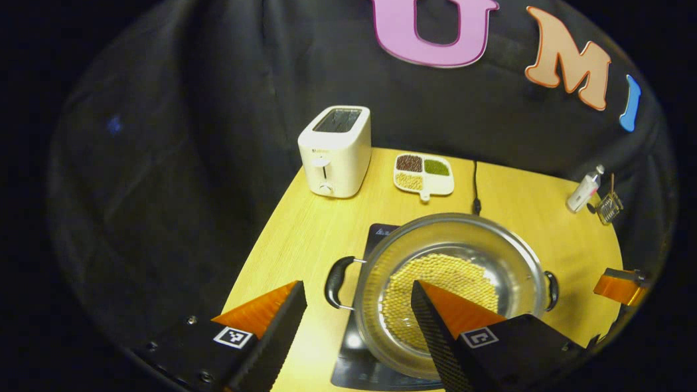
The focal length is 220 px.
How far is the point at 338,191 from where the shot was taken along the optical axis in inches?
17.78

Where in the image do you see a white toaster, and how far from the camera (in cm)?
[335,152], 38.4 cm

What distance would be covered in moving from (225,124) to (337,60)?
1.200 ft

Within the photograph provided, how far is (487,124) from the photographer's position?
47.5 cm

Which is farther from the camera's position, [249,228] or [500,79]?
[249,228]

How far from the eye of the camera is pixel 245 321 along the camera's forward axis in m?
0.078

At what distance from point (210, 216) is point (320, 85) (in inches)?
20.76

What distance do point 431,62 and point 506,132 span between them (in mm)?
313

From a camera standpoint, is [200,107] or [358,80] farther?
[358,80]

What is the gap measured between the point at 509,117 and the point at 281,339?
681 millimetres

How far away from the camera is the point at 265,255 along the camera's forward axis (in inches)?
14.69

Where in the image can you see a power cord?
(476, 189)

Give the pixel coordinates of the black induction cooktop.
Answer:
(359,369)

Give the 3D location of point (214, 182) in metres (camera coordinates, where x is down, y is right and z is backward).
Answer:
(-0.041, -0.358, -0.487)

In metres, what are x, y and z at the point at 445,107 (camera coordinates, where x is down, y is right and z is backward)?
(-0.276, 0.260, -0.490)

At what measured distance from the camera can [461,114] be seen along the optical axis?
0.486 meters

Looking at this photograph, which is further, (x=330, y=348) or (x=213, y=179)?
(x=213, y=179)

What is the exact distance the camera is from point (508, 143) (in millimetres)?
490

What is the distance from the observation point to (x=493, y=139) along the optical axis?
501mm

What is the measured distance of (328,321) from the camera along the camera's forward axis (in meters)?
0.276

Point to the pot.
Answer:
[445, 286]
